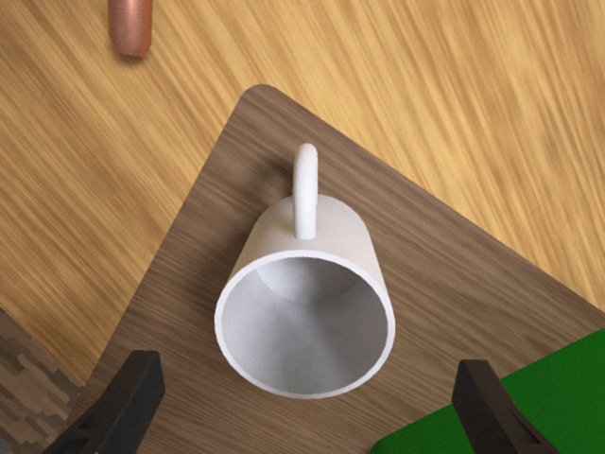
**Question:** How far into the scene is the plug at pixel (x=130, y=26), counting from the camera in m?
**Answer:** about 0.172 m

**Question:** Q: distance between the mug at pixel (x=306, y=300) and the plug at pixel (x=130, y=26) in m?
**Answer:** about 0.185 m

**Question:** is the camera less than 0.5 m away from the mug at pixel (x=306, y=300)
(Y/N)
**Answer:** Y

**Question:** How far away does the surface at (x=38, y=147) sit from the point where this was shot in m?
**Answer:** about 0.217 m

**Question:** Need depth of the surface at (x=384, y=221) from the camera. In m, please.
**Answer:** about 0.222 m

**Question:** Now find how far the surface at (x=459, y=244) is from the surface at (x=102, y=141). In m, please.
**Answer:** about 0.229 m

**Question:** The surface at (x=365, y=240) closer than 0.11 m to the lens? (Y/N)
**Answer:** N

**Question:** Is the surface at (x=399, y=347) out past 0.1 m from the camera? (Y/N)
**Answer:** Y

